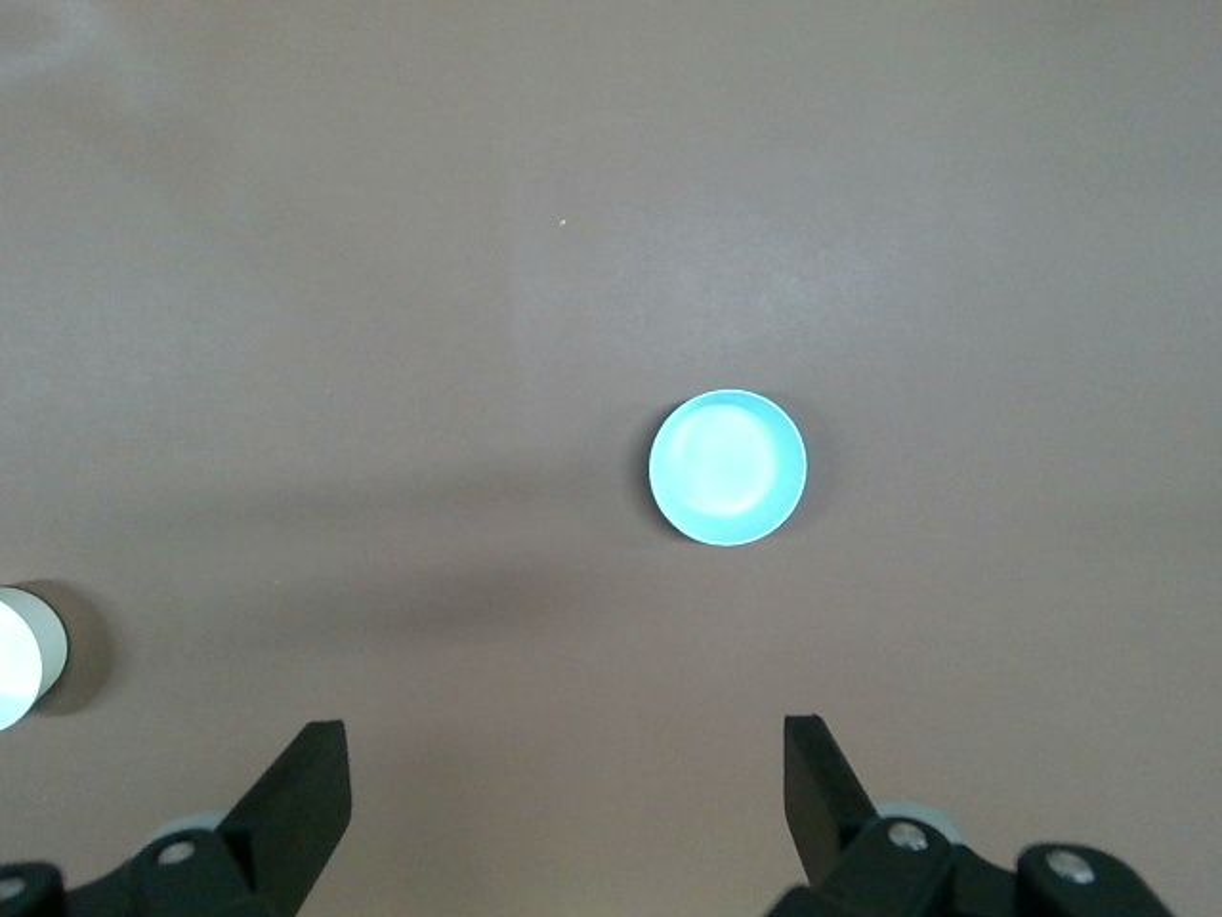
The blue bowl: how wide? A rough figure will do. 13 cm or so.
